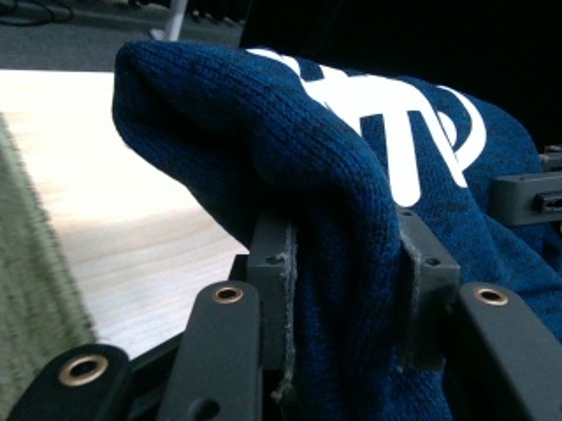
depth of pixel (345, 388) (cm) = 8.5
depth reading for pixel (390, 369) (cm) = 8.4
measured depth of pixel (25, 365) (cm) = 22.5
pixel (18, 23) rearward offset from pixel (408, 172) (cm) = 142.8
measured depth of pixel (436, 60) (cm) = 123.4
